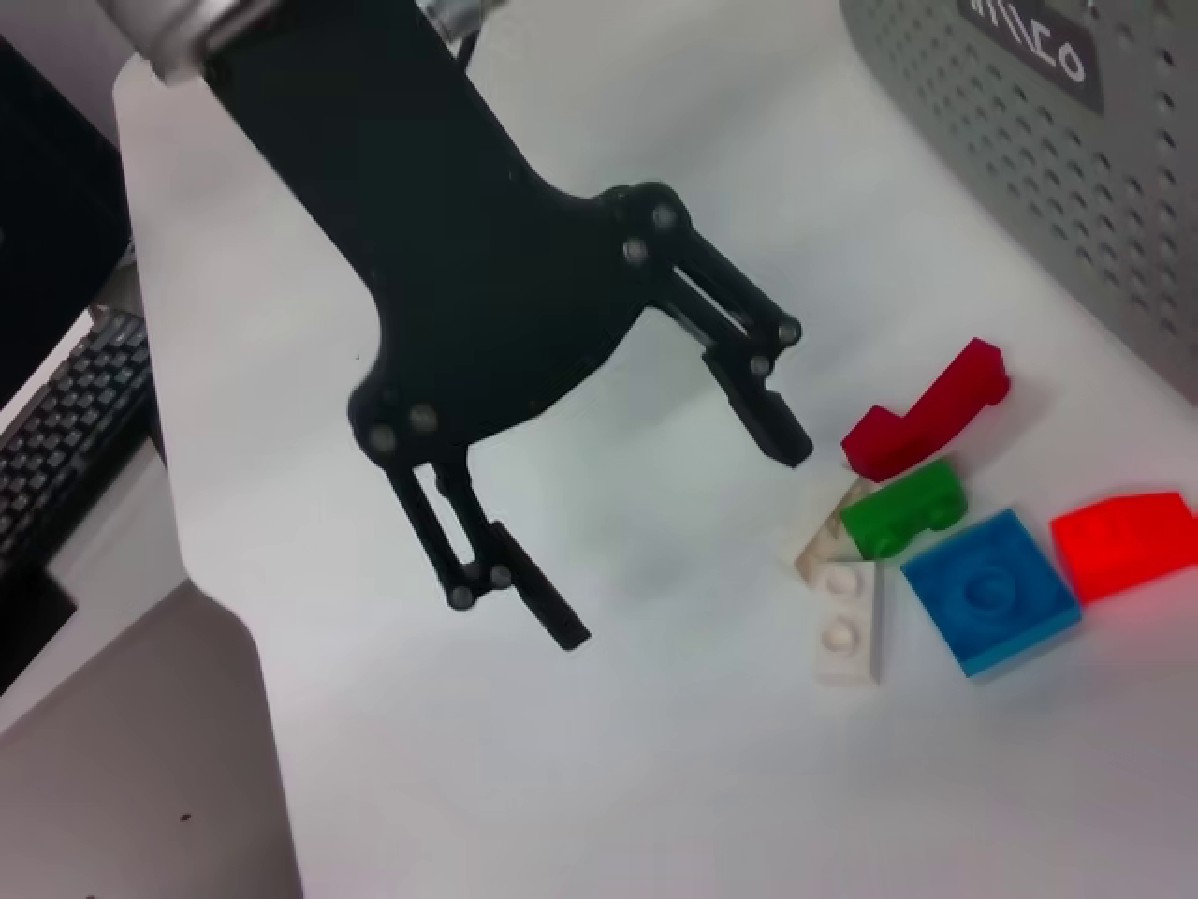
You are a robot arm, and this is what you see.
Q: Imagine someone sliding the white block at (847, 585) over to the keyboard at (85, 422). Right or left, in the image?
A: Left
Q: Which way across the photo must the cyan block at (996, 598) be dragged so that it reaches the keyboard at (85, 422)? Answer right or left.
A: Left
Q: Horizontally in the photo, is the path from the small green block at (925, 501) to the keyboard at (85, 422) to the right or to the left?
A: Left
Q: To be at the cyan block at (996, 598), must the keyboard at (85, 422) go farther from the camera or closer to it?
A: Closer
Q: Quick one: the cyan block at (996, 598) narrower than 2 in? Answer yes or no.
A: Yes
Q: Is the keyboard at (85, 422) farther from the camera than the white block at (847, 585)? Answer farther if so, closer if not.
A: Farther
